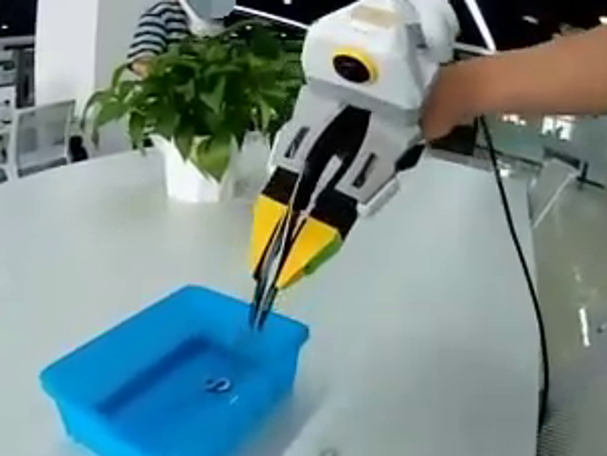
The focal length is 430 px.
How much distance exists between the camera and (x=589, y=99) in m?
0.271

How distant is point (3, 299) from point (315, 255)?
387mm

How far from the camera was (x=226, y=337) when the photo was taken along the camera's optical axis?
0.358m

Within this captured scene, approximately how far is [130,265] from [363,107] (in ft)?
1.227

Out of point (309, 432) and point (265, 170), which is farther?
point (265, 170)

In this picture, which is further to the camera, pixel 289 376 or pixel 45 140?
pixel 45 140

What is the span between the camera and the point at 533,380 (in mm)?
363

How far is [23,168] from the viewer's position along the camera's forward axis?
211.9 cm

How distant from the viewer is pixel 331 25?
0.720 ft

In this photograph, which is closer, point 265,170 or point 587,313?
point 265,170

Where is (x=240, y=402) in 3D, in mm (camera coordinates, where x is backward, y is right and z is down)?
(-252, -39, 110)

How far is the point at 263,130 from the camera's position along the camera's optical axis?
2.341ft

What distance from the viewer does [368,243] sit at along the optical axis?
2.179 feet

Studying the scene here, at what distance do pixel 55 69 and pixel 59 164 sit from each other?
123.0 centimetres

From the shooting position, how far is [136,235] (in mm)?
610

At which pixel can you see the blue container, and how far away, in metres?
[111,404], 0.276 metres

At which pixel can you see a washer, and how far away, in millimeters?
(216, 382), 317 millimeters

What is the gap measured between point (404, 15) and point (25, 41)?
225.65 inches

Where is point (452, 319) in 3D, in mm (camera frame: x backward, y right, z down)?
(-463, 173, 100)
